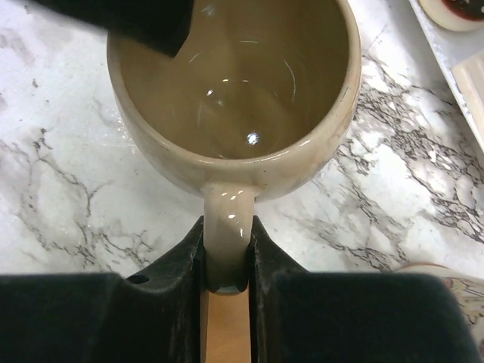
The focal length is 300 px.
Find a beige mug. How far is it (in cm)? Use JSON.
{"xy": [313, 35], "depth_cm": 12.8}
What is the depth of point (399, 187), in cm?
21.8
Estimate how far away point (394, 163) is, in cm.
22.0
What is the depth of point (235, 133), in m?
0.17
